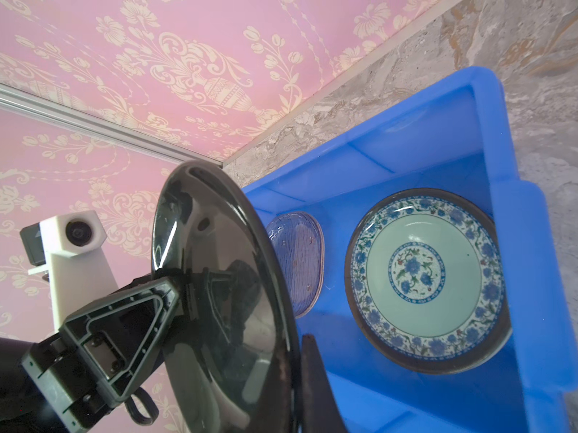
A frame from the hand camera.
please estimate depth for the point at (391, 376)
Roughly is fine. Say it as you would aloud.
twenty-five centimetres
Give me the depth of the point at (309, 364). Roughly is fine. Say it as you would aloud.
eight centimetres
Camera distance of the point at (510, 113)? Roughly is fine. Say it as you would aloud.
twenty-one centimetres
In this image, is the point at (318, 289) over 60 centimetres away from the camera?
no
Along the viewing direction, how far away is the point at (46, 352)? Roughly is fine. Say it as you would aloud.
sixteen centimetres
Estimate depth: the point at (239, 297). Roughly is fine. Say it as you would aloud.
thirteen centimetres
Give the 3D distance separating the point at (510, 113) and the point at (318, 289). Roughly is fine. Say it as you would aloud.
twenty-five centimetres
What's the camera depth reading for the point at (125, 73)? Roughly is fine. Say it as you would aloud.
forty-six centimetres
